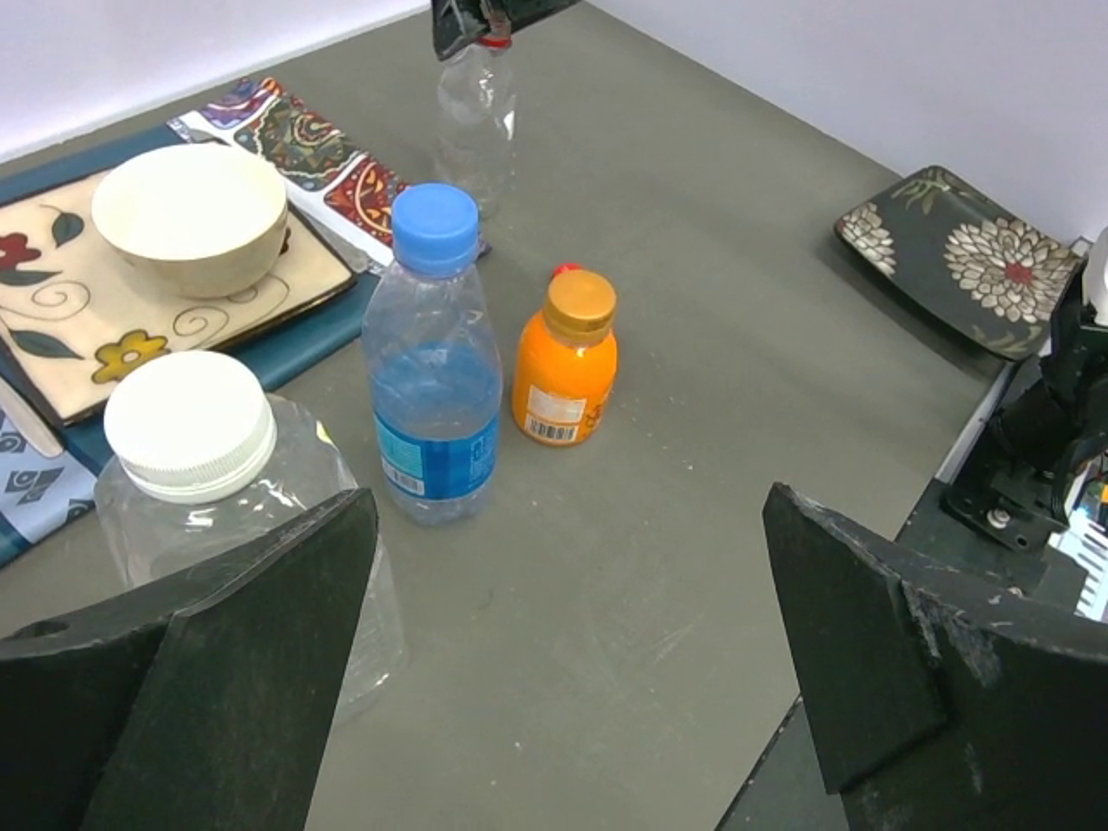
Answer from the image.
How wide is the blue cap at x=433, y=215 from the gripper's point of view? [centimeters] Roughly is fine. It measures about 3 centimeters.
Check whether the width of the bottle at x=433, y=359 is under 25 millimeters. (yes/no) No
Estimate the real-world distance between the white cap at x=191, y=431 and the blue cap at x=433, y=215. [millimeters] My estimate is 117 millimeters.
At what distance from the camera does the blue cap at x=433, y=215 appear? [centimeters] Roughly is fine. 25 centimeters from the camera.
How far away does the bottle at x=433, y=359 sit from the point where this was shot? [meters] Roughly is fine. The bottle at x=433, y=359 sits about 0.29 meters away.
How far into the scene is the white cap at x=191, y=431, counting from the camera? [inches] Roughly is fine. The camera is 7 inches from the white cap at x=191, y=431.
